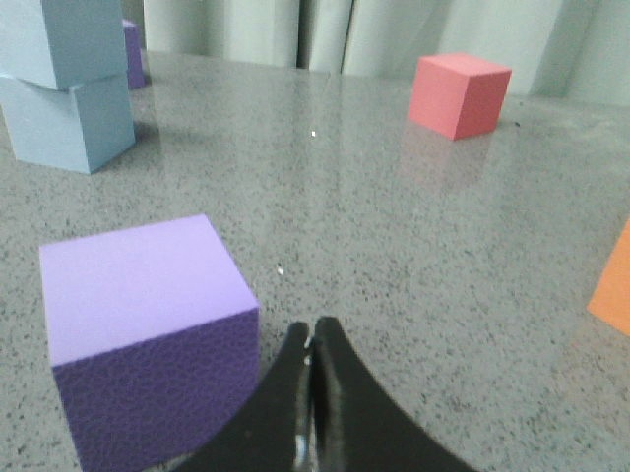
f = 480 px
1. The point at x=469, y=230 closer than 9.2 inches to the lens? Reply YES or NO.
NO
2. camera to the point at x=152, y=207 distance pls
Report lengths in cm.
31.3 centimetres
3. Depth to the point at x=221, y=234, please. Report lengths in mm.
295 millimetres
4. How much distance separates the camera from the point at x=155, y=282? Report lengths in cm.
16.4 centimetres
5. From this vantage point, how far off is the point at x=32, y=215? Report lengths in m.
0.295 metres
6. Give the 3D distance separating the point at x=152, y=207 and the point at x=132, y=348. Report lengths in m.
0.184 metres
